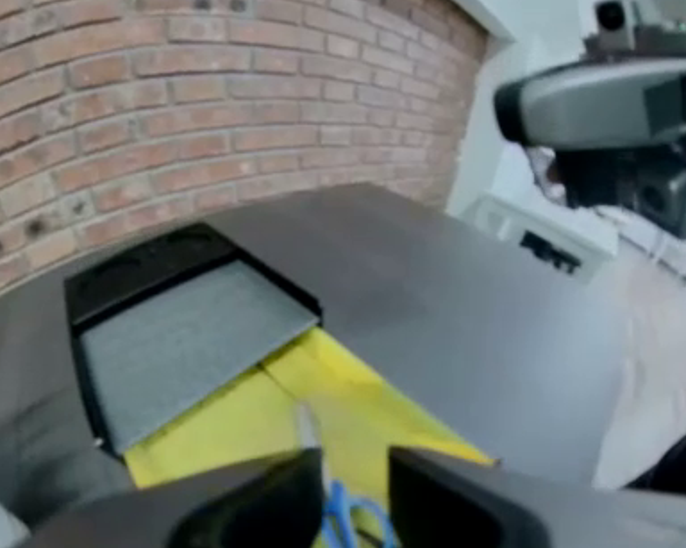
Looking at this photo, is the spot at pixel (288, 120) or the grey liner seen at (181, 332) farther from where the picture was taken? the spot at pixel (288, 120)
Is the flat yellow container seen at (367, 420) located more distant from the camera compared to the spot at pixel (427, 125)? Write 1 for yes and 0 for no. 0
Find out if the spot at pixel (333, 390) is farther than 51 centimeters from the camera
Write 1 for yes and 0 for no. 0
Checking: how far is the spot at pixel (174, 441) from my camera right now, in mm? 175 millimeters
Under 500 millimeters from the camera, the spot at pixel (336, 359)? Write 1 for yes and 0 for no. 1
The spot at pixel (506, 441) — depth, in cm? 19.9 centimeters
